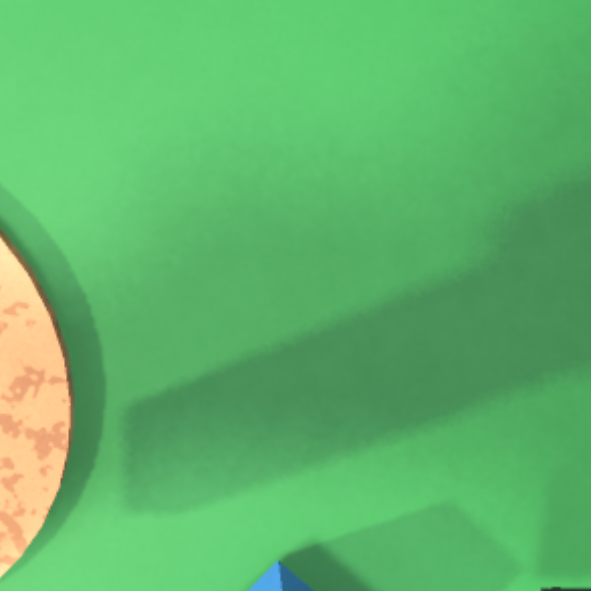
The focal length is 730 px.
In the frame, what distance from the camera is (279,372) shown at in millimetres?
140

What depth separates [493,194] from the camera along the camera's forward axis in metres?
0.138

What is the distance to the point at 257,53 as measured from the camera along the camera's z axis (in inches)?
5.10

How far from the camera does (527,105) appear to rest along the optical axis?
5.34 inches

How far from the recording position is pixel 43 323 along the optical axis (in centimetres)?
13.0

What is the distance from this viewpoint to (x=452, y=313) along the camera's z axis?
0.141m

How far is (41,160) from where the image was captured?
0.129 meters

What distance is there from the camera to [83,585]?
144 mm

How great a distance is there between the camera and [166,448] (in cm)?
14.1
